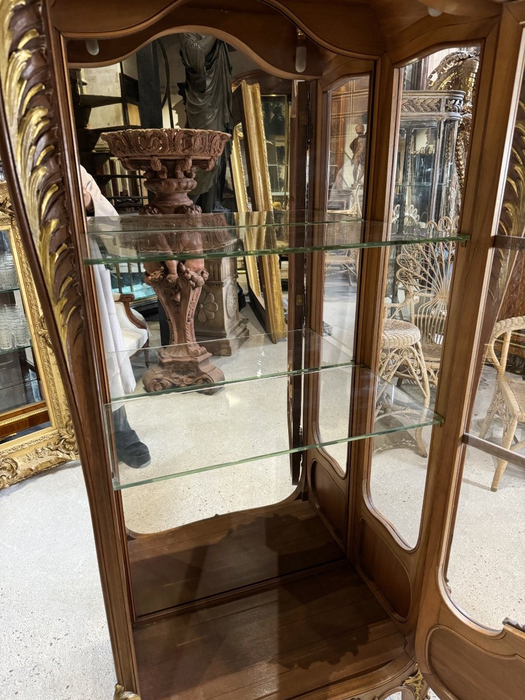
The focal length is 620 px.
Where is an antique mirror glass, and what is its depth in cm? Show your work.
Pixel: (231, 349)
Opposite edges: (210, 592), (214, 42)
Apparent size = sqrt((214 - 210)^2 + (592 - 42)^2) = 550 px
Real size: about 123.2 cm
Depth = focal length * real size / apparent size = 620 * 123.2 / 550 = 138.9 cm
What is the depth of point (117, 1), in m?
0.900
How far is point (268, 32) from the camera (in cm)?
106.8
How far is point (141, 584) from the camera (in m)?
1.370
